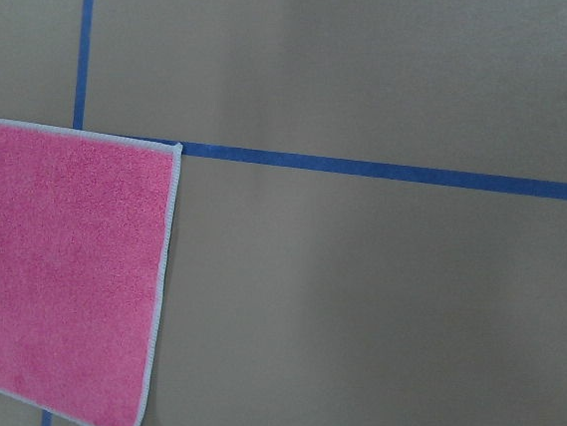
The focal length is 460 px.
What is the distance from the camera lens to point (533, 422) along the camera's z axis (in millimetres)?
284

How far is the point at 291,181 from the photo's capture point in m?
0.329

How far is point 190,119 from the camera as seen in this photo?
1.160 feet

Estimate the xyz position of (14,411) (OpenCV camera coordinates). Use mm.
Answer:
(-242, 178, 412)

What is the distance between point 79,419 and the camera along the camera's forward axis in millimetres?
386

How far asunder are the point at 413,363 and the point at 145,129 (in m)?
0.264

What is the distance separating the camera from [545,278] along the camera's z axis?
281 millimetres

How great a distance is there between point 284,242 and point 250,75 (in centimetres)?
12.5

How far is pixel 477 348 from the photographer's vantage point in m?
0.293

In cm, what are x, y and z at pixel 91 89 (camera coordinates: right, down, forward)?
(-16.0, -10.3, 38.1)

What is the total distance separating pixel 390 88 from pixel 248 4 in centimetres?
12.4

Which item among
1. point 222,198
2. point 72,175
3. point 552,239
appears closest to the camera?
point 552,239

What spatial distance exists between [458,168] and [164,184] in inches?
8.45

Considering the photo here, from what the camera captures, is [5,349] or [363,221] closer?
[363,221]

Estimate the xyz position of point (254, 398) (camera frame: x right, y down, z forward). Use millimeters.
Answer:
(-21, 137, 341)

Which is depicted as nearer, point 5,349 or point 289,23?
point 289,23

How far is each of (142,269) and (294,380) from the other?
14.5 centimetres

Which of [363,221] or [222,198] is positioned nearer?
[363,221]

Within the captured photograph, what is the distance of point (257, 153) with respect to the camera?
33.7 centimetres

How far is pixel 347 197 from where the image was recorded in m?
0.317

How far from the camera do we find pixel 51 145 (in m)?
0.392

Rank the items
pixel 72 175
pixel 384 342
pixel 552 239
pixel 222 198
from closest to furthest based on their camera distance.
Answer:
pixel 552 239
pixel 384 342
pixel 222 198
pixel 72 175

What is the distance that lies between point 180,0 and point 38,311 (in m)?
0.286
